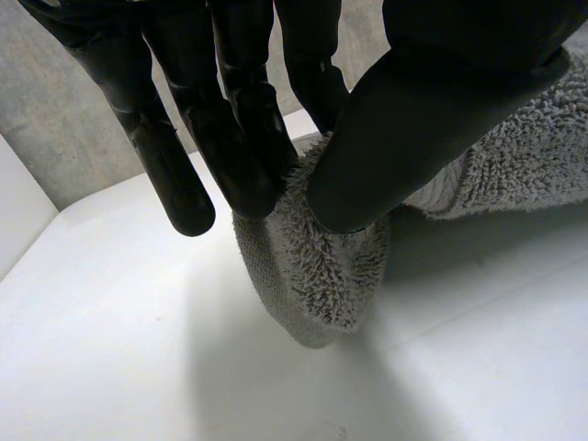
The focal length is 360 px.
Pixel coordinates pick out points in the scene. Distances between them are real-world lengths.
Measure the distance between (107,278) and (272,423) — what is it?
238 millimetres

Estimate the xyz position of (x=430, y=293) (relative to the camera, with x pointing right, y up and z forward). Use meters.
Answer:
(0.068, -0.035, 0.181)

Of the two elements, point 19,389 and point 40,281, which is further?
point 40,281

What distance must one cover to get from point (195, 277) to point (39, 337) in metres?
0.134

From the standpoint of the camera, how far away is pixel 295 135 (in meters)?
0.528

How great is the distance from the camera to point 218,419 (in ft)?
0.535

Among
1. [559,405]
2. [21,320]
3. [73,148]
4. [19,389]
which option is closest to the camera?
[559,405]

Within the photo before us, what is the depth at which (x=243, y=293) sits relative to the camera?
0.238 meters

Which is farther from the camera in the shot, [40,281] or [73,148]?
[73,148]

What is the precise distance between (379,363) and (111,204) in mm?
491

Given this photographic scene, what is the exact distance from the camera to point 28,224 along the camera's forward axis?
52.0 centimetres

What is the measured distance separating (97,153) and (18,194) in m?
0.130

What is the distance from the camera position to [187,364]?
199 millimetres

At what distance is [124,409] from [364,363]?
128 mm

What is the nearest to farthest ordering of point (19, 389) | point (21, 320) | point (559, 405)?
point (559, 405)
point (19, 389)
point (21, 320)

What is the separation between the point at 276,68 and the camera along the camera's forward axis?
614 millimetres

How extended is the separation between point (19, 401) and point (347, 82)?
0.629 meters

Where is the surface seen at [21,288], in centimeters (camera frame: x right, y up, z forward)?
(-28.7, -6.9, 37.5)

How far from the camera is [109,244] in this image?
0.394 metres

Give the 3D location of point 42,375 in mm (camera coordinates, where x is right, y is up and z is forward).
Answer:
(-168, -101, 237)

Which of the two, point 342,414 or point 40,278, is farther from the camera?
point 40,278

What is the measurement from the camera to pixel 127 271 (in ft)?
1.063

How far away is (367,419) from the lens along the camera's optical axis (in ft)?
0.458
